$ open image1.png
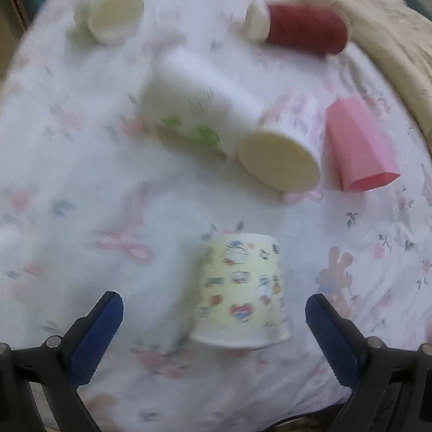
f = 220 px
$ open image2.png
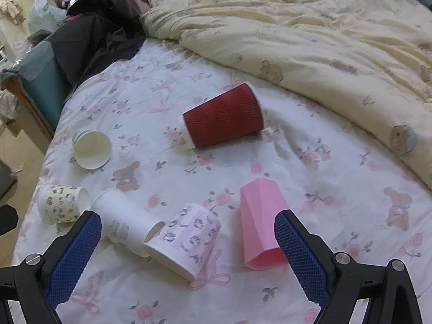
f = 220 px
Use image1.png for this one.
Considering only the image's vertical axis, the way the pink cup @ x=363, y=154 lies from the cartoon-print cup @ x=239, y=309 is up.
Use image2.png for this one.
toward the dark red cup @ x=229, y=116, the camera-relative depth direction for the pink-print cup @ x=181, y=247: farther
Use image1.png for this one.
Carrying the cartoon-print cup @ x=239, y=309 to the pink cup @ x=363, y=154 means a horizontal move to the right in the frame.
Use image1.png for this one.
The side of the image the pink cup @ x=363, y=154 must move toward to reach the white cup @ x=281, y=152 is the left.
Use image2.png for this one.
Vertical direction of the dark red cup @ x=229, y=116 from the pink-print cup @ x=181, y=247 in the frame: up
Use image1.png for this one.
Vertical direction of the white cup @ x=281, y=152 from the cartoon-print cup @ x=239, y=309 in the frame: up
